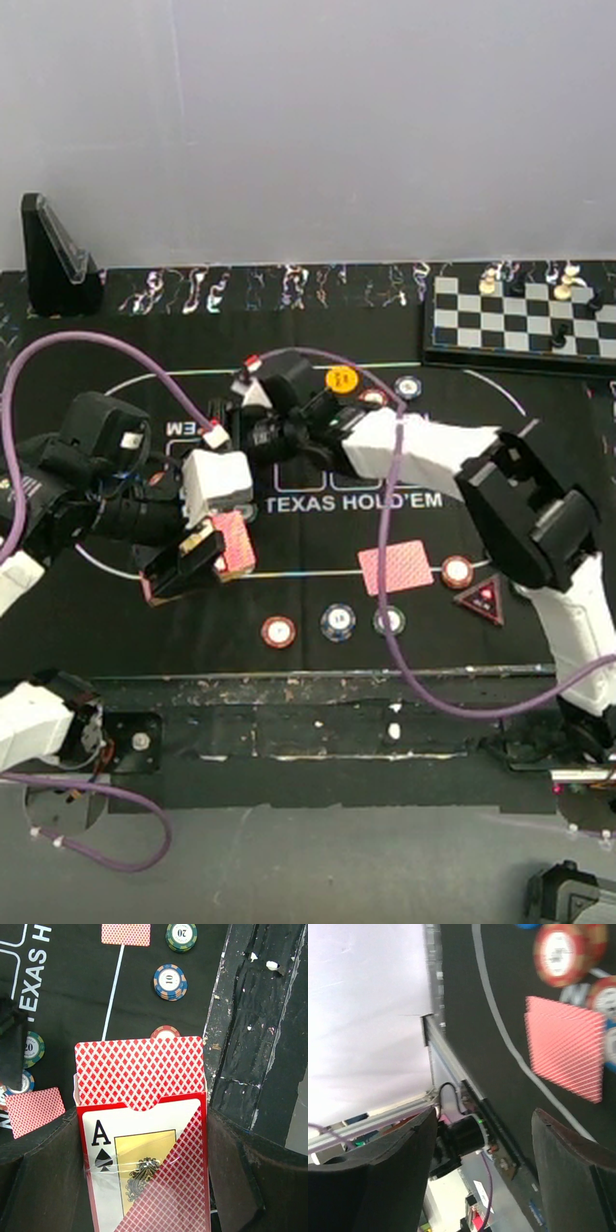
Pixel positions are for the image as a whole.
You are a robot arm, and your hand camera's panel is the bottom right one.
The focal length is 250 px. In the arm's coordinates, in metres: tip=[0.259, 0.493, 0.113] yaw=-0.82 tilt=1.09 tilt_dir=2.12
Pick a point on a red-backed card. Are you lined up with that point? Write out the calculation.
Red-backed card: pixel (566, 1046)
Going straight down, the gripper lands at: (596, 1069)
Error right in the picture ≈ -0.033 m
Error up in the picture ≈ 0.001 m
Picture right, in the arm's axes = (cos(yaw), sin(yaw)) = (cos(-0.82), sin(-0.82)) = (0.682, -0.731)
Picture up, in the arm's axes = (-sin(yaw), cos(yaw)) = (0.731, 0.682)
Move = error right × picture right + error up × picture up = -0.033 × (0.682, -0.731) + 0.001 × (0.731, 0.682) = (-0.022, 0.025) m
Target = tip + move = (0.259, 0.493) + (-0.022, 0.025) = (0.237, 0.518) m
Length of the move = √((-0.022)² + 0.025²) = 0.033 m
Lined up (within 0.02 m)? 0.033 ≥ 0.02, so no
